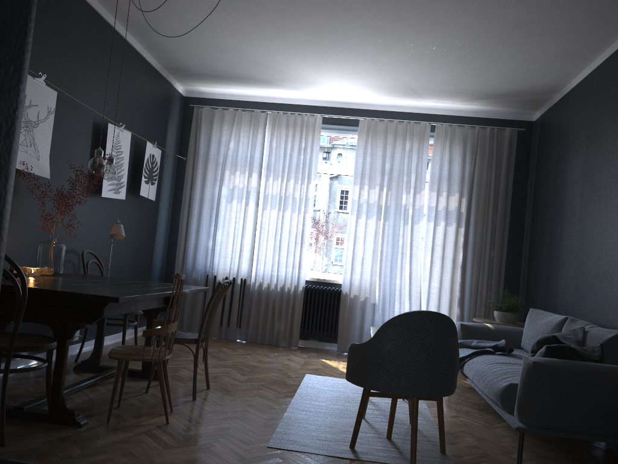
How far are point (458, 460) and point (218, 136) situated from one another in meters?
4.75

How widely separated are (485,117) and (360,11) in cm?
280

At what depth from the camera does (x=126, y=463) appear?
8.02 ft

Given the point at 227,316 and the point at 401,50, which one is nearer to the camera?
the point at 401,50

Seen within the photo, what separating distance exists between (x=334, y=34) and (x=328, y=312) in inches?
122

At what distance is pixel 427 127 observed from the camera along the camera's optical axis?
20.6 feet

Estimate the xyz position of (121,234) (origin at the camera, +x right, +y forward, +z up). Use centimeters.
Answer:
(-148, 423, 5)

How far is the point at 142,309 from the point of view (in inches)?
142

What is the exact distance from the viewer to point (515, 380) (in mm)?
3291

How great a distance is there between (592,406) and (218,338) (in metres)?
4.40

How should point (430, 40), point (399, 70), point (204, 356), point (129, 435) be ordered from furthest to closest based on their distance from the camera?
point (399, 70) → point (430, 40) → point (204, 356) → point (129, 435)

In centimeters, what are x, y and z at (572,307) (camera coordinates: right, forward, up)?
(230, 468, -58)

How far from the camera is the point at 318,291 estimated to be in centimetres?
637

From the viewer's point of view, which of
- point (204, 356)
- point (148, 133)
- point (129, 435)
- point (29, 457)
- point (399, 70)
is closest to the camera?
point (29, 457)

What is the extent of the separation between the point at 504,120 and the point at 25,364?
5.56 meters

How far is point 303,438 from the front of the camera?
304 centimetres

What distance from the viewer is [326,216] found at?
6736 millimetres

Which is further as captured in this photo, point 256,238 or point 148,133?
point 256,238

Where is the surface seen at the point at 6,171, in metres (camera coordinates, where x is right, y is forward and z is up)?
(-0.54, 0.96, 0.12)

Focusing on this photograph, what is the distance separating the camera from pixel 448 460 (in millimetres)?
2919

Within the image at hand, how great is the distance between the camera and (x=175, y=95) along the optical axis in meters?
6.52

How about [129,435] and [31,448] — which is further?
[129,435]

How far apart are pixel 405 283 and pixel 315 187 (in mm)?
1662
